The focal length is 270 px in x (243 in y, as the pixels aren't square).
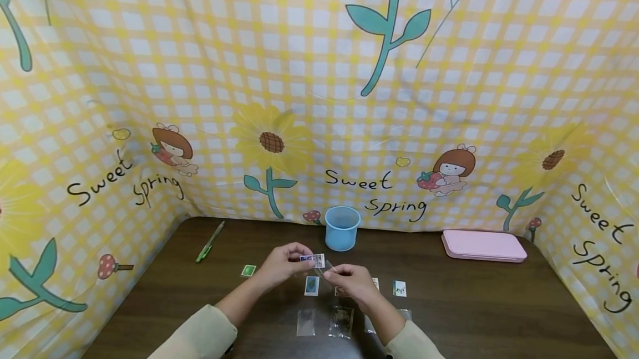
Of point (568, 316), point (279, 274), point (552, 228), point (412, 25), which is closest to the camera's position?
point (412, 25)

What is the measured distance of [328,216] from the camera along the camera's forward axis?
736 millimetres

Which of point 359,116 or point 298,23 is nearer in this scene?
point 298,23

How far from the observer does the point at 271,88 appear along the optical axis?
1.620 ft

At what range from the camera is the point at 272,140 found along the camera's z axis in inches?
23.17

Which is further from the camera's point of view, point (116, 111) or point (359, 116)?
point (116, 111)

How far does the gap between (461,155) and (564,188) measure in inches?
12.84

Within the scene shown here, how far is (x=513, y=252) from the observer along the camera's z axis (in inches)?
26.35

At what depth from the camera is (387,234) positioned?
0.776 metres

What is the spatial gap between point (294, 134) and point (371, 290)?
0.359 metres

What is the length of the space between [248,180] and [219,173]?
0.221 ft

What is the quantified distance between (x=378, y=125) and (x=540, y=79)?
0.302 meters

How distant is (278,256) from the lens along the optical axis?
51.2 cm

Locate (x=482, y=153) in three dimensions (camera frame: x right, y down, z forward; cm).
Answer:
(35.5, -6.4, 56.0)

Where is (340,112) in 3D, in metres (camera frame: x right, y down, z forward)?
(0.040, -0.142, 0.510)

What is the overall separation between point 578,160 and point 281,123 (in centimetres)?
68.9

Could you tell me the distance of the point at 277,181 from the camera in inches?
27.08

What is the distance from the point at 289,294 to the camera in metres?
0.608

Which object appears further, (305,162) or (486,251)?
(486,251)

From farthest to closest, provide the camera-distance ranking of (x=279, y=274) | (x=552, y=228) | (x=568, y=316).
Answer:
(x=552, y=228) → (x=568, y=316) → (x=279, y=274)

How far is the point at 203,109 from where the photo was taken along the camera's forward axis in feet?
1.860

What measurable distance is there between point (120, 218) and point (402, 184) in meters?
0.629

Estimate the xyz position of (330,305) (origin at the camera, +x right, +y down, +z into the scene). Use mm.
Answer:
(25, 303, 588)
